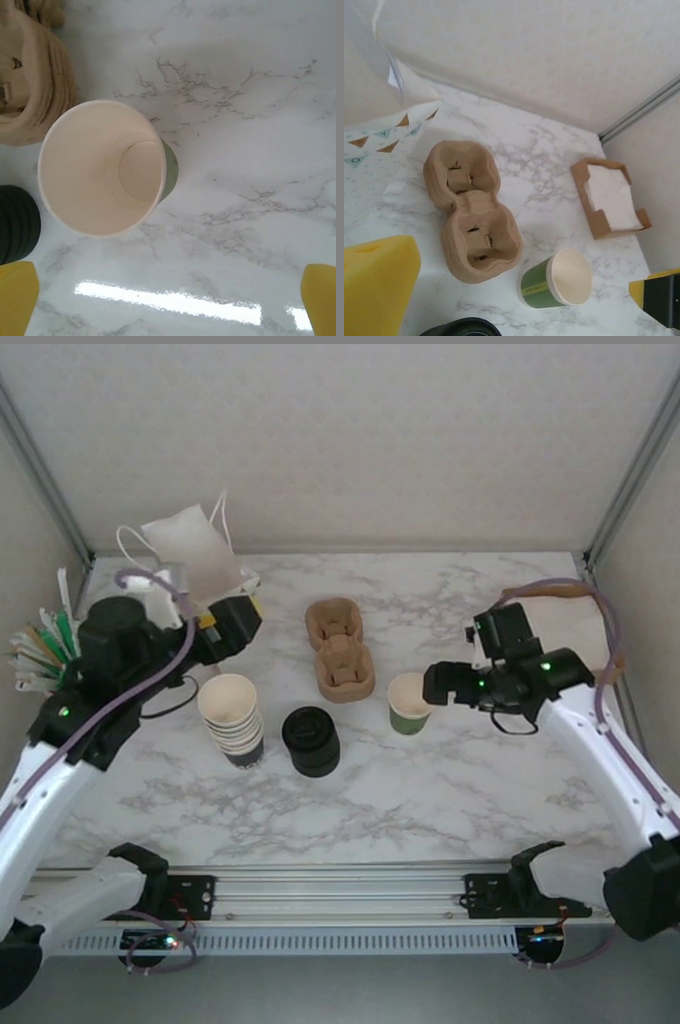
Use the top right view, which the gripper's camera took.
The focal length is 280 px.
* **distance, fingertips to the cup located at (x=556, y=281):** 35.0 cm
